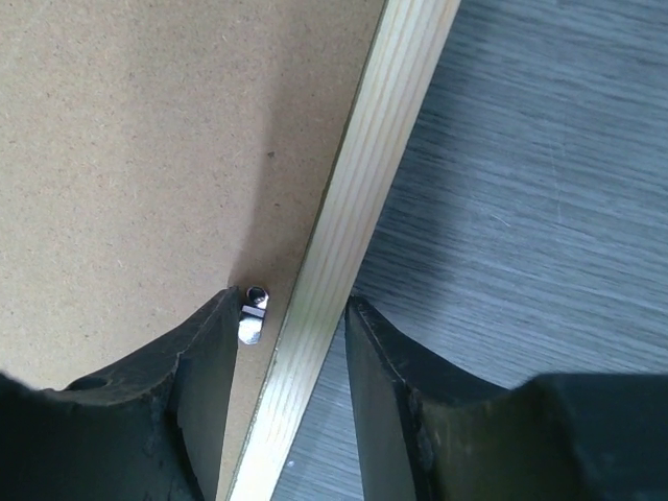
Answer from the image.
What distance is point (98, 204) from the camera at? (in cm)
Approx. 15.0 centimetres
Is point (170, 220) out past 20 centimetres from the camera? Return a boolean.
False
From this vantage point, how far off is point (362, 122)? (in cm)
Approx. 11.8 centimetres
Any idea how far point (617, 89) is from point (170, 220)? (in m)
Approx. 0.134 metres
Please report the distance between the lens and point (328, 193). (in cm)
Approx. 12.5 centimetres
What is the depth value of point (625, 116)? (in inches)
Approx. 4.8 inches
